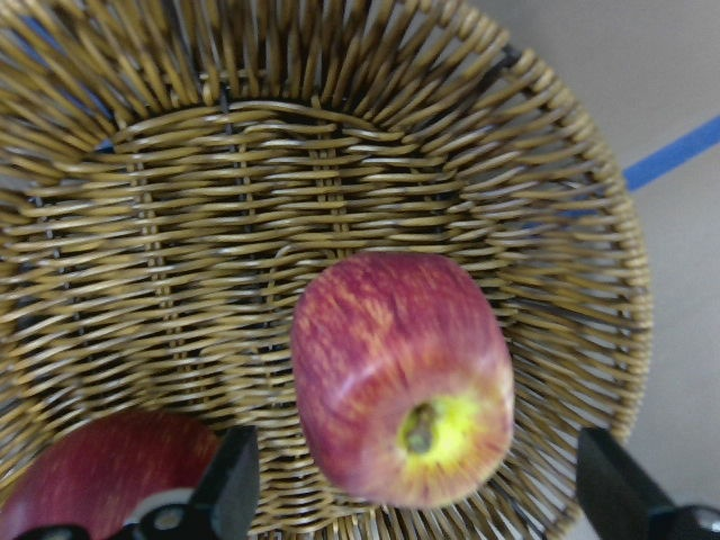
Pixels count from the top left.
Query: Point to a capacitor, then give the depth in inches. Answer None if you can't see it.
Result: None
Query: Quick one: depth of the point at column 546, row 465? Reply in plain English.
Result: Close to 7.9 inches.
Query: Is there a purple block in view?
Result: no
